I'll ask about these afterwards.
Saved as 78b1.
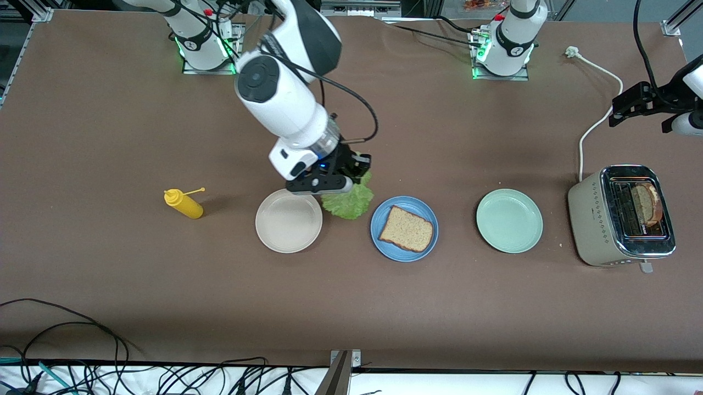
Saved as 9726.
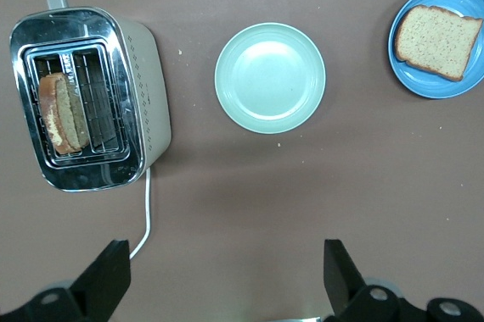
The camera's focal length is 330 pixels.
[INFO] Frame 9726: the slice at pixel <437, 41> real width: 0.138 metres
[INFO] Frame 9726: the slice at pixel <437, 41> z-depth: 0.580 metres
